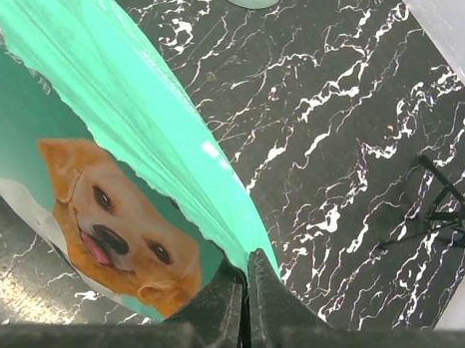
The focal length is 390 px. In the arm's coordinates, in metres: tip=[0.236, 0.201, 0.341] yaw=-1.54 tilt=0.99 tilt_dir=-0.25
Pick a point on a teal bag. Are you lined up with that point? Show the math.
Teal bag: at (182, 165)
Going straight down, the gripper lands at: (142, 241)
Error right in the picture ≈ -0.031 m (as if seen from straight overhead; perspective puts the point's pixel right of the landing spot)
Error up in the picture ≈ 0.029 m
Picture right, in the arm's axes = (cos(yaw), sin(yaw)) = (cos(-1.54), sin(-1.54)) = (0.031, -1.000)
Picture up, in the arm's axes = (-sin(yaw), cos(yaw)) = (1.000, 0.031)
Move = error right * picture right + error up * picture up = -0.031 * (0.031, -1.000) + 0.029 * (1.000, 0.031) = (0.028, 0.032) m
Goal = tip + move = (0.236, 0.201) + (0.028, 0.032) = (0.264, 0.233) m
Distance to move = sqrt(0.028^2 + 0.032^2) = 0.043 m
Lined up (within 0.02 m)? 0.043 >= 0.02, so no
